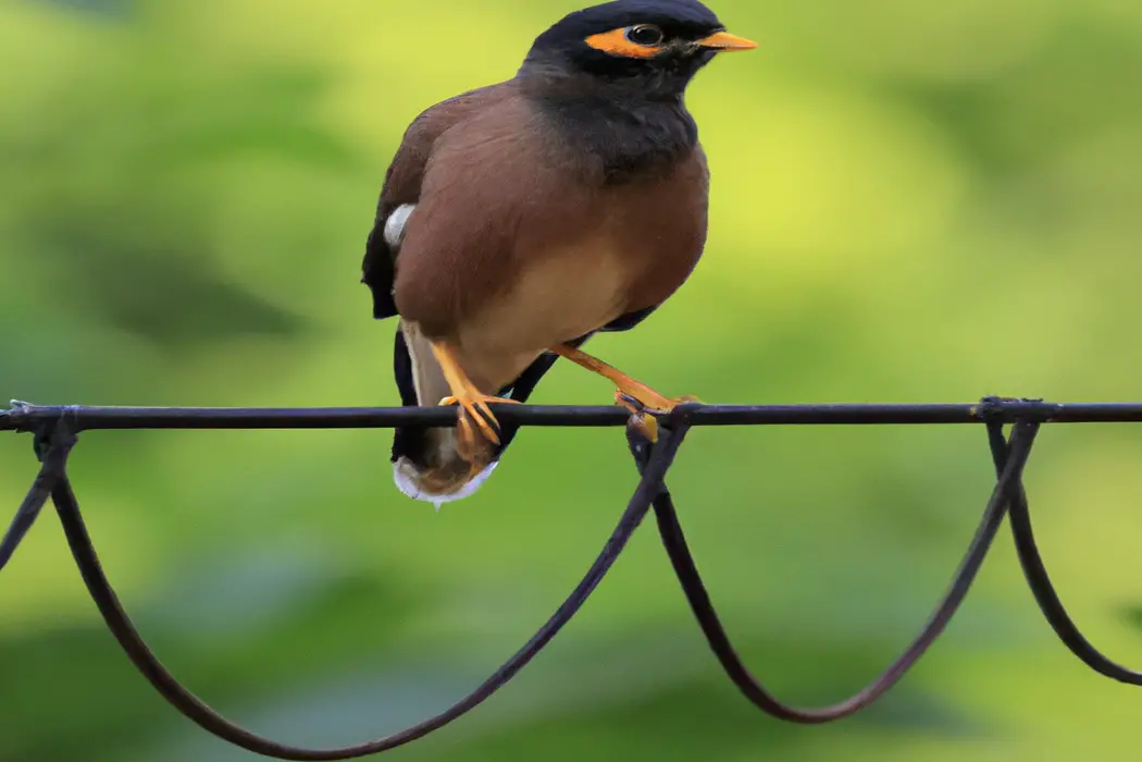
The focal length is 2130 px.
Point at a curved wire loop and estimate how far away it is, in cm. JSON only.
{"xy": [906, 659], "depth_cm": 48.6}
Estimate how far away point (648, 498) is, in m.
0.465
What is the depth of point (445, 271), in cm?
58.1
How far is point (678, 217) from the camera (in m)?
0.578
